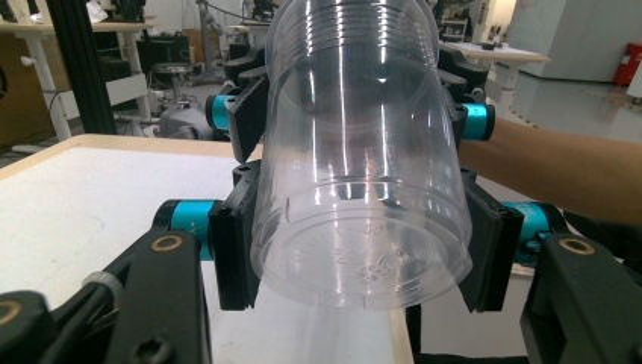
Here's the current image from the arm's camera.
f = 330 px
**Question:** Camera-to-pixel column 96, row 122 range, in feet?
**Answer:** 4.0

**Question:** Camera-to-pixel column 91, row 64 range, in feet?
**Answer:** 3.7

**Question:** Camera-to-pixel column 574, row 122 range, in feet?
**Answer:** 9.7

